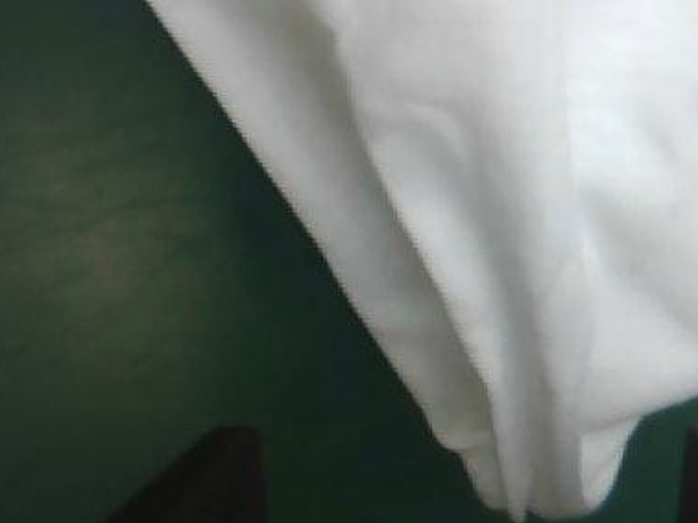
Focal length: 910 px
Give the lateral move that would center the gripper on the cloth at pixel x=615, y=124.
=> 0.020 m right, approximately.
Is the gripper going to be short of the cloth even after moving 0.06 m in the direction it points? Yes or no?
=> No.
To center the gripper's aim on the cloth, which vertical direction in the camera picture?
=> It has to go up to point at the cloth.
